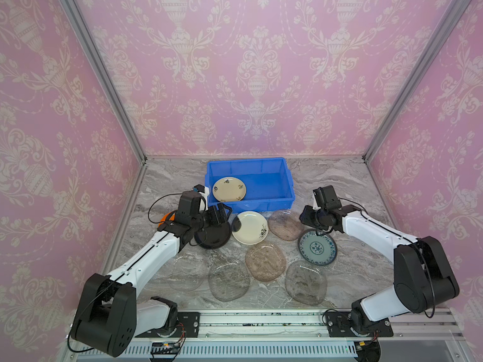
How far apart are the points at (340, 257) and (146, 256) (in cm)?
70.9
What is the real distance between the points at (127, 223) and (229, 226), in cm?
44.7
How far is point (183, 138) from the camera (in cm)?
118.6
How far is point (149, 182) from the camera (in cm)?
114.0
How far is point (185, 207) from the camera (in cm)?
66.4
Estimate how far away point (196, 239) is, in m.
0.928
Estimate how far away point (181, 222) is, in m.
0.672
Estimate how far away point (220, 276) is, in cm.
85.6
